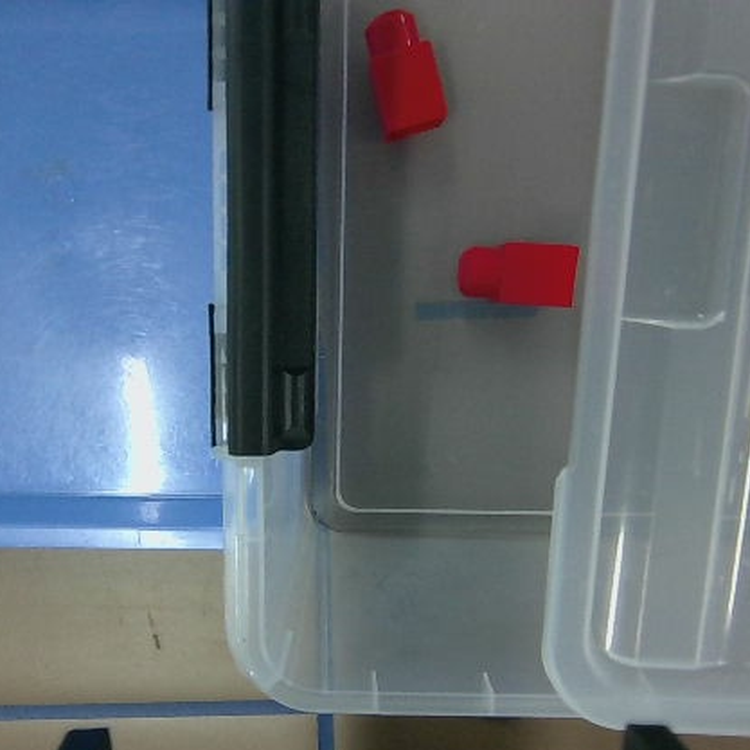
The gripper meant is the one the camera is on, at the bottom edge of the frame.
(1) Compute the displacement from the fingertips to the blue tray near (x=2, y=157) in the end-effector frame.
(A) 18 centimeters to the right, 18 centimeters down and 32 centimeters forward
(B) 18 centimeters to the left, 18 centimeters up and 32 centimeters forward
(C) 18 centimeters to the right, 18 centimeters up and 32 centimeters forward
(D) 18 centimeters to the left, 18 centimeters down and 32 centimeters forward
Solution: (B) 18 centimeters to the left, 18 centimeters up and 32 centimeters forward
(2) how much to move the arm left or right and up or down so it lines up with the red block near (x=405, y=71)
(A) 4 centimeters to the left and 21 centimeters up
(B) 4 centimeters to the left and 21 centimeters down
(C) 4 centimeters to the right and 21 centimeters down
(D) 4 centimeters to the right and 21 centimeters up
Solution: (D) 4 centimeters to the right and 21 centimeters up
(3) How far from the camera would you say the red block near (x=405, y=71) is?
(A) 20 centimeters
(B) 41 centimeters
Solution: (B) 41 centimeters
